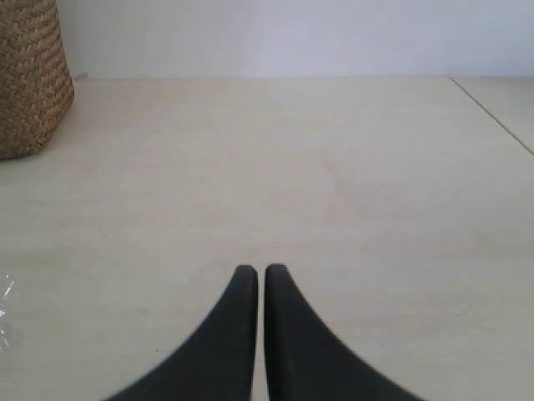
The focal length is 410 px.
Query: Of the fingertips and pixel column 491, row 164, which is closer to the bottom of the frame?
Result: The fingertips.
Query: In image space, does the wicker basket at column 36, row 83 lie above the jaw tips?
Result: Yes.
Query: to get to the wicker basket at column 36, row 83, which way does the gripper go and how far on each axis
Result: 24.1 cm to the left, 1.8 cm up, 35.6 cm forward.
